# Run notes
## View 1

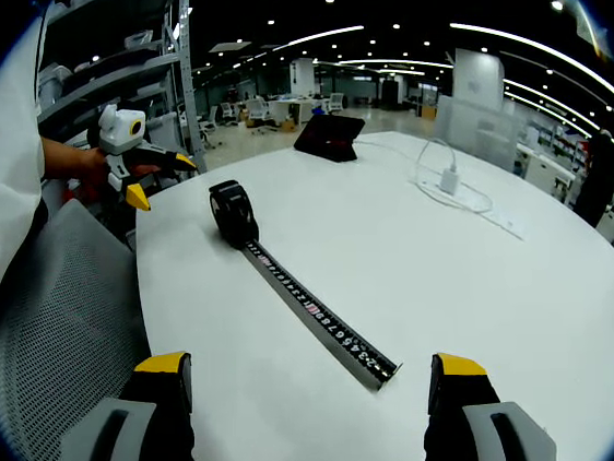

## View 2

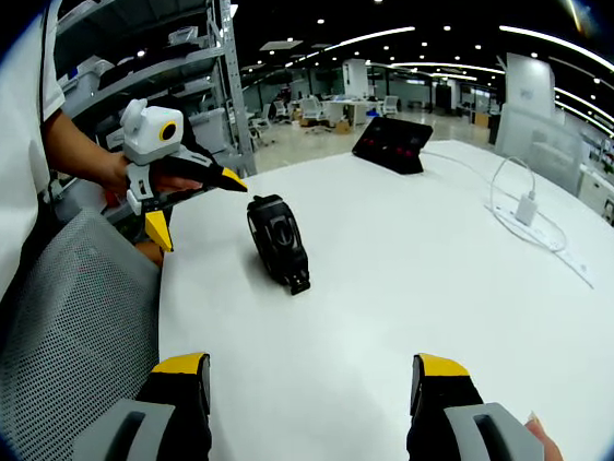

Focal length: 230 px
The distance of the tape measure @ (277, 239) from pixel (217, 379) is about 150 millimeters.
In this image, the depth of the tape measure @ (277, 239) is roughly 238 millimeters.
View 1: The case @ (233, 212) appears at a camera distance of 297 millimeters.
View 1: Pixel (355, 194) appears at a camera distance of 435 millimeters.
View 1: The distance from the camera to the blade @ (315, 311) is 216 millimeters.
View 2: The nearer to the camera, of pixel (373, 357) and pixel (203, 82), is pixel (373, 357).
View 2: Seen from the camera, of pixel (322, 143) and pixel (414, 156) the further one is pixel (322, 143).
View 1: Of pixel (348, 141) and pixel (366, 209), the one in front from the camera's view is pixel (366, 209).
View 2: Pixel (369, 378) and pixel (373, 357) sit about 20 millimeters from each other.
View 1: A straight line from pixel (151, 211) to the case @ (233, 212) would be 280 millimeters long.
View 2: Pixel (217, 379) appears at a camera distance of 163 millimeters.
